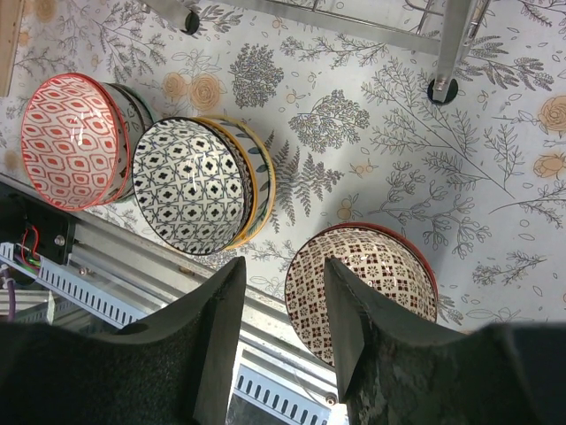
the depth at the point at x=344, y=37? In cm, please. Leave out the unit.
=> 31.2
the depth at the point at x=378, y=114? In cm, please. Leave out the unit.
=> 30.9
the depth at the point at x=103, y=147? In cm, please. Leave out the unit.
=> 35.1
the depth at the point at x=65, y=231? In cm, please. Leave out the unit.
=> 45.1
